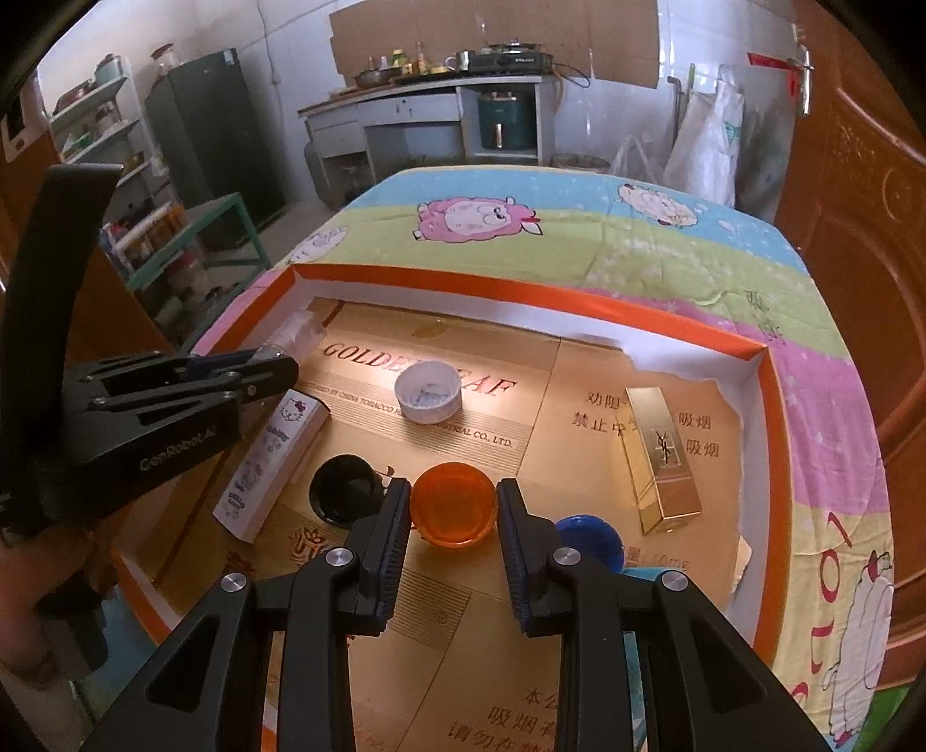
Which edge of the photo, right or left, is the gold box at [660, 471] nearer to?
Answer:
Right.
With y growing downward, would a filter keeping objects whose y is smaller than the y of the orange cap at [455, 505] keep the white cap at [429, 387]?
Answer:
Yes.
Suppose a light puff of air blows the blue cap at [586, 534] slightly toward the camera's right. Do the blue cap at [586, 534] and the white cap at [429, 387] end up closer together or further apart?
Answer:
Further apart.
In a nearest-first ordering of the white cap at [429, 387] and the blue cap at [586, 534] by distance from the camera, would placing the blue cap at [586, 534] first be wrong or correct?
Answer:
Correct.
